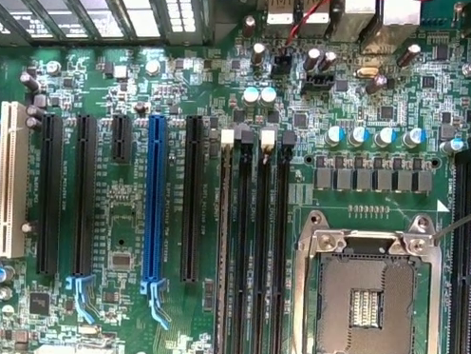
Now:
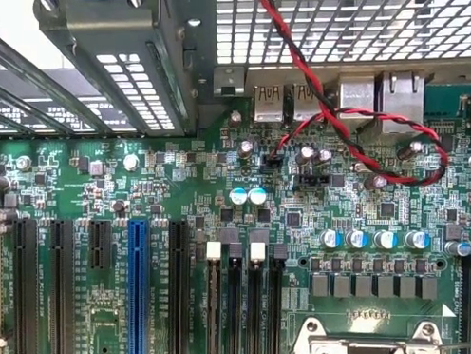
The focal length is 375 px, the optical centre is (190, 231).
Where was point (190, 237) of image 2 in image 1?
[205, 136]
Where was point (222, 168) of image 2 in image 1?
[236, 74]
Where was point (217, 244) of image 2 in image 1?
[231, 132]
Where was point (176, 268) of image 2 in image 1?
[191, 160]
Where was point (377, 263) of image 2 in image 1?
[377, 160]
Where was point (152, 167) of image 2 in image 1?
[172, 72]
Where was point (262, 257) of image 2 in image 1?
[272, 144]
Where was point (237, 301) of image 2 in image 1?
[247, 195]
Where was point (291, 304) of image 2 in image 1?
[297, 199]
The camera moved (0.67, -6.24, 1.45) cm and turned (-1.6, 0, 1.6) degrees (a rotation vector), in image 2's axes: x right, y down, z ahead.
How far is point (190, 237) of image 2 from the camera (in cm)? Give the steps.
Same point in image 1: (205, 136)
Lens distortion: small
Corrected for the turn = (205, 136) rotated by (1.6, 0, -1.6) degrees = (202, 124)
Disparity in y = 124 - 237 = -113 px
Pixels from centre = 124 - 231 = -107 px
Depth = (focal length × move down - pixels from centre × move ahead) / disparity = (375 × (-6.24) - (-107) × 1.45) / (-113) = (-2340 - (-155.15)) / (-113) = -2184.85 / (-113) = 19.3 cm
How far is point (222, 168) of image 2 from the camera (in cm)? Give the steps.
Same point in image 1: (236, 74)
Lens distortion: small
Corrected for the turn = (236, 74) rotated by (1.6, 0, -1.6) degrees = (232, 60)
Disparity in y = 60 - 168 = -108 px
Pixels from centre = 60 - 231 = -171 px
Depth = (focal length × move down - pixels from centre × move ahead) / disparity = (375 × (-6.24) - (-171) × 1.45) / (-108) = (-2340 - (-247.95)) / (-108) = -2092.05 / (-108) = 19.4 cm
